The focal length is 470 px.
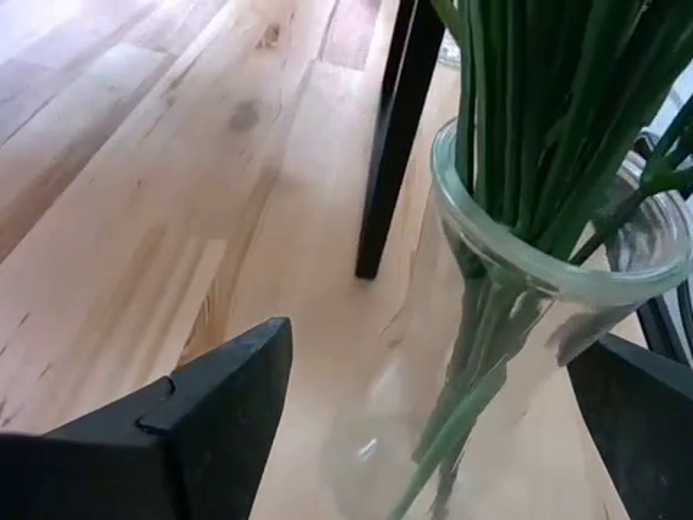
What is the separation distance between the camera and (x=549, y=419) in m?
0.200

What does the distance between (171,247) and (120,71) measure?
0.164 meters

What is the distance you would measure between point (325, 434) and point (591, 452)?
0.116 metres

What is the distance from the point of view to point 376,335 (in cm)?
21.9

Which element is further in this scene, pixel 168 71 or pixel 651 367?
pixel 168 71

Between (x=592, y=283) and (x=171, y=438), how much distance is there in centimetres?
6.8

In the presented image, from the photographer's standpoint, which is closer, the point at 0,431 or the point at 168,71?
the point at 0,431

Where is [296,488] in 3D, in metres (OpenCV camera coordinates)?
(-0.018, 0.083, 0.171)

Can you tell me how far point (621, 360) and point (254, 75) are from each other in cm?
33.2

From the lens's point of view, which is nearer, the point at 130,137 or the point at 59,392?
the point at 59,392

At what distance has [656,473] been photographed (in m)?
0.073

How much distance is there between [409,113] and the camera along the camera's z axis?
173 mm

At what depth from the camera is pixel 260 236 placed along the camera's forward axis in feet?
0.821

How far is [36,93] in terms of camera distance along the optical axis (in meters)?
0.299

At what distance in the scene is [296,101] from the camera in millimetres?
337

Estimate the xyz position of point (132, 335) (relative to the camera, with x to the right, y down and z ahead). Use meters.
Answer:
(-0.089, 0.032, 0.203)

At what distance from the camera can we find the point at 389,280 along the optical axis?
0.242 m

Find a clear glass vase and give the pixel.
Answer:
(508, 312)
